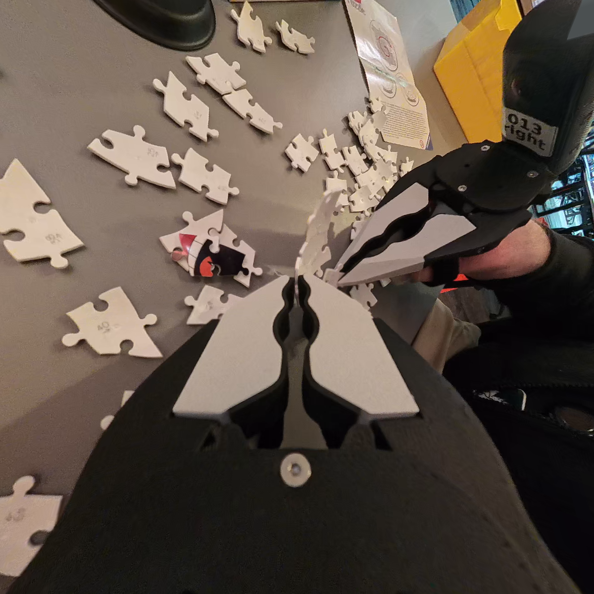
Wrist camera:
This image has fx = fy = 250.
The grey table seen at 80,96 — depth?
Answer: 12.8 centimeters
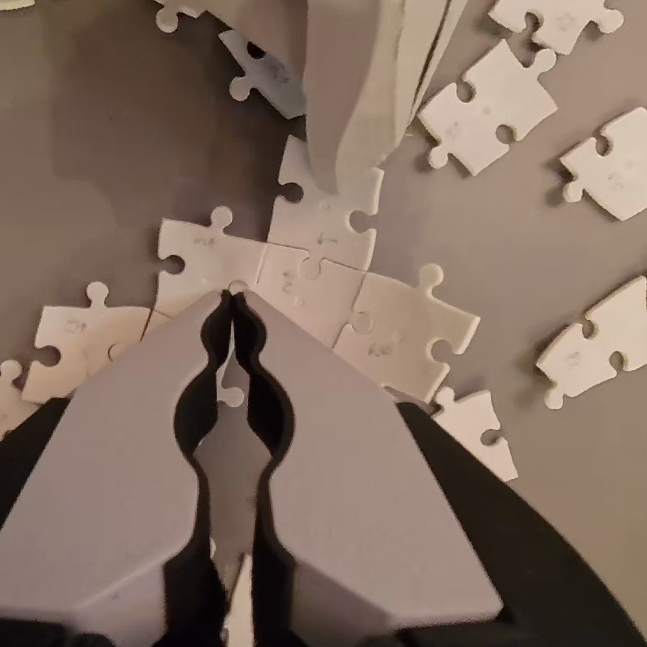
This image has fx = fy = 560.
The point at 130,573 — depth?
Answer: 6.3 centimeters
